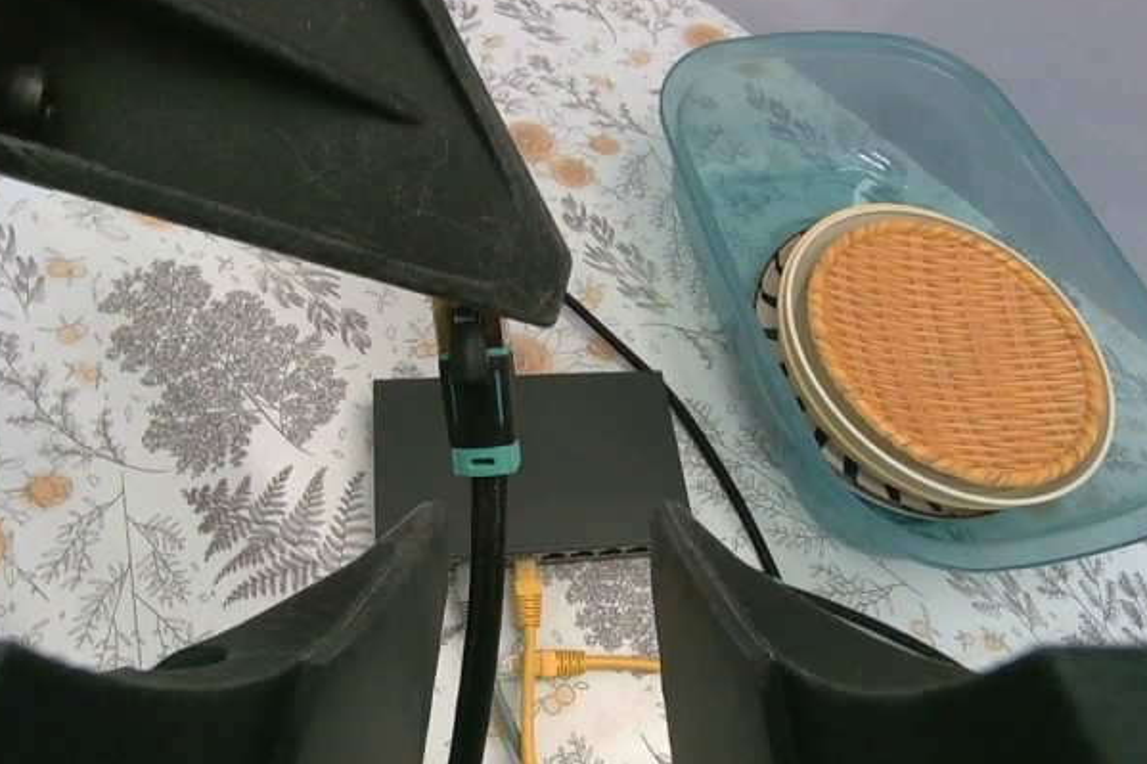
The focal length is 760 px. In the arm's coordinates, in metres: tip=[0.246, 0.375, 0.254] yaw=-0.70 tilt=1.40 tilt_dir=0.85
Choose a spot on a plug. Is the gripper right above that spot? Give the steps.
Plug: at (481, 406)
Going straight down, the gripper lands at: (490, 714)
Gap right in the picture: about -0.016 m
Gap up in the picture: about 0.008 m
Picture right, in the arm's axes = (cos(yaw), sin(yaw)) = (cos(-0.70), sin(-0.70)) = (0.765, -0.644)
Picture up, in the arm's axes = (-sin(yaw), cos(yaw)) = (0.644, 0.765)
Move = gap right * picture right + gap up * picture up = -0.016 * (0.765, -0.644) + 0.008 * (0.644, 0.765) = (-0.007, 0.016) m
New position = tip + move = (0.246, 0.375) + (-0.007, 0.016) = (0.239, 0.391) m
Length of the move = sqrt((-0.007)^2 + 0.016^2) = 0.017 m
Lined up (within 0.02 m)? 0.017 < 0.02, so yes
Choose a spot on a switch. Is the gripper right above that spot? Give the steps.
Switch: at (584, 458)
Going straight down, the gripper lands at: (490, 714)
Gap right in the picture: about 0.042 m
Gap up in the picture: about 0.123 m
Picture right, in the arm's axes = (cos(yaw), sin(yaw)) = (cos(-0.70), sin(-0.70)) = (0.765, -0.644)
Picture up, in the arm's axes = (-sin(yaw), cos(yaw)) = (0.644, 0.765)
Move = gap right * picture right + gap up * picture up = 0.042 * (0.765, -0.644) + 0.123 * (0.644, 0.765) = (0.111, 0.067) m
New position = tip + move = (0.246, 0.375) + (0.111, 0.067) = (0.357, 0.442) m
Length of the move = sqrt(0.111^2 + 0.067^2) = 0.130 m
Lined up (within 0.02 m)? 0.130 >= 0.02, so no
